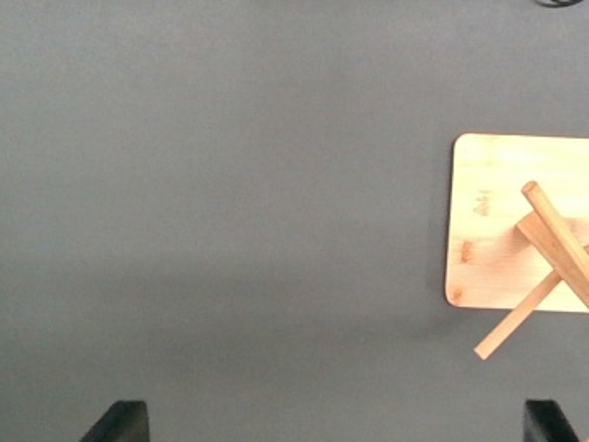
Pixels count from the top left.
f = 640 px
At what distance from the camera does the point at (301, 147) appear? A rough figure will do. About 58 cm.
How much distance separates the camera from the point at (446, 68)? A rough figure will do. About 55 cm.
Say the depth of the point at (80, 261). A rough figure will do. About 64 cm.
